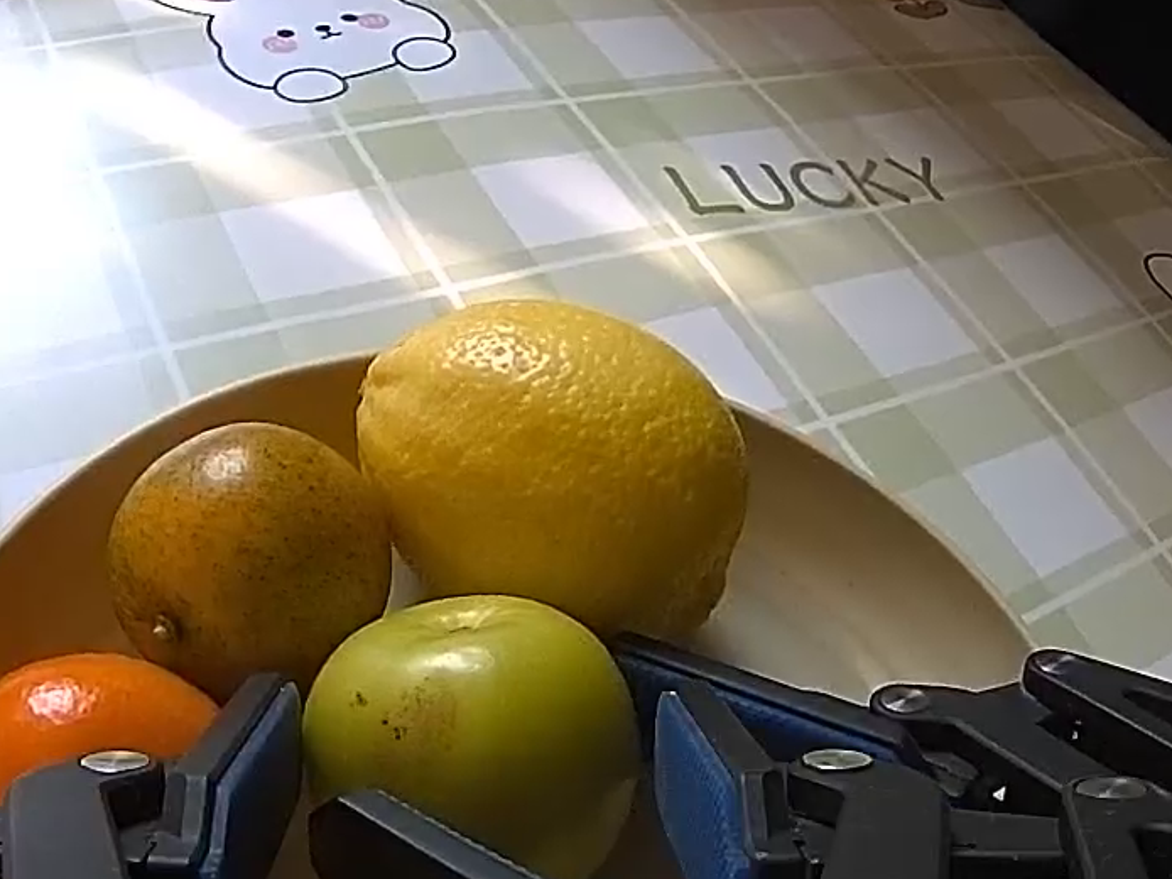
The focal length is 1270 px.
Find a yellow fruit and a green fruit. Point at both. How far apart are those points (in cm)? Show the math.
Yellow fruit: pixel (549, 450), depth ≈ 18.0 cm
Green fruit: pixel (483, 710), depth ≈ 14.1 cm
Offset in the image plane ≈ 3.0 cm
Depth offset = 18.0 − 14.1 = 3.9 cm
Distance = √(offset in the image plane² + depth offset²) = √(3.0² + 3.9²) = 4.9 cm
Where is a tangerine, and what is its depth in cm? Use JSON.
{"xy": [80, 702], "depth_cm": 15.6}
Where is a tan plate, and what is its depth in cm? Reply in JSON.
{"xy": [840, 595], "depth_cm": 22.1}
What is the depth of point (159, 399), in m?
0.242
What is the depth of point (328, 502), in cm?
18.2
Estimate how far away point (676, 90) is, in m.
0.351
